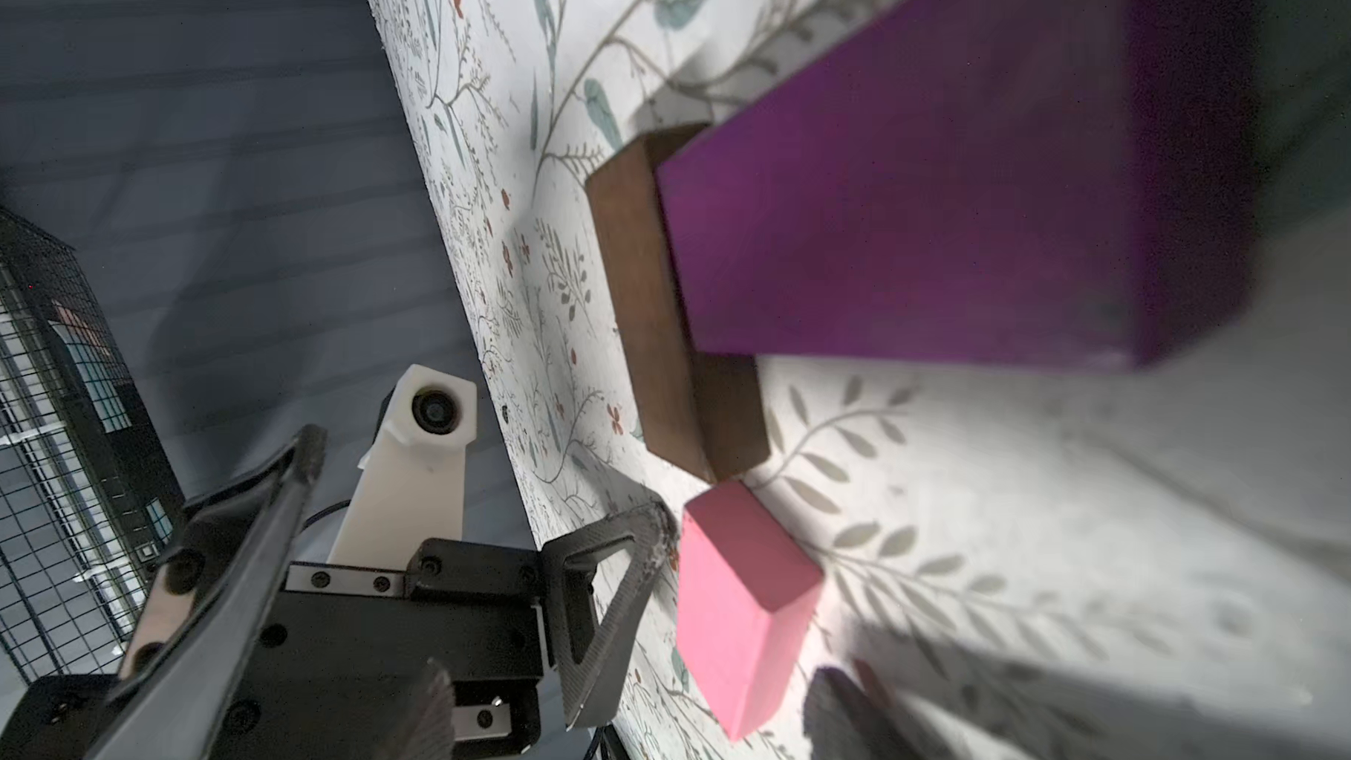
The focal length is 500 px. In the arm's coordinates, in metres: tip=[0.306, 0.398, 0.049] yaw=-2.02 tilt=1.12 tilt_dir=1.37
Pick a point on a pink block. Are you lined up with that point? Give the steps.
Pink block: pixel (749, 582)
Going straight down, the gripper lands at: (734, 641)
Error right in the picture ≈ -0.002 m
Error up in the picture ≈ 0.017 m
Picture right, in the arm's axes = (cos(yaw), sin(yaw)) = (cos(-2.02), sin(-2.02)) = (-0.434, -0.901)
Picture up, in the arm's axes = (-sin(yaw), cos(yaw)) = (0.901, -0.434)
Move = error right · picture right + error up · picture up = -0.002 · (-0.434, -0.901) + 0.017 · (0.901, -0.434) = (0.016, -0.006) m
Goal = tip + move = (0.306, 0.398) + (0.016, -0.006) = (0.322, 0.392) m
Distance to move = √(0.016² + (-0.006)²) = 0.017 m
Lined up (within 0.02 m)? 0.017 < 0.02, so yes
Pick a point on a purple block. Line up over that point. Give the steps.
Purple block: pixel (982, 192)
Going straight down, the gripper lands at: (734, 641)
Error right in the picture ≈ 0.013 m
Error up in the picture ≈ 0.087 m
Picture right, in the arm's axes = (cos(yaw), sin(yaw)) = (cos(-2.02), sin(-2.02)) = (-0.434, -0.901)
Picture up, in the arm's axes = (-sin(yaw), cos(yaw)) = (0.901, -0.434)
Move = error right · picture right + error up · picture up = 0.013 · (-0.434, -0.901) + 0.087 · (0.901, -0.434) = (0.073, -0.049) m
Goal = tip + move = (0.306, 0.398) + (0.073, -0.049) = (0.379, 0.349) m
Distance to move = √(0.073² + (-0.049)²) = 0.088 m
Lined up before the move (within 0.02 m)? 0.088 ≥ 0.02, so no
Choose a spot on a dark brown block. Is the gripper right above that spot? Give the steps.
Dark brown block: pixel (700, 396)
Going straight down, the gripper lands at: (734, 641)
Error right in the picture ≈ -0.023 m
Error up in the picture ≈ 0.042 m
Picture right, in the arm's axes = (cos(yaw), sin(yaw)) = (cos(-2.02), sin(-2.02)) = (-0.434, -0.901)
Picture up, in the arm's axes = (-sin(yaw), cos(yaw)) = (0.901, -0.434)
Move = error right · picture right + error up · picture up = -0.023 · (-0.434, -0.901) + 0.042 · (0.901, -0.434) = (0.048, 0.002) m
Goal = tip + move = (0.306, 0.398) + (0.048, 0.002) = (0.354, 0.400) m
Distance to move = √(0.048² + 0.002²) = 0.048 m
Lined up (within 0.02 m)? 0.048 ≥ 0.02, so no
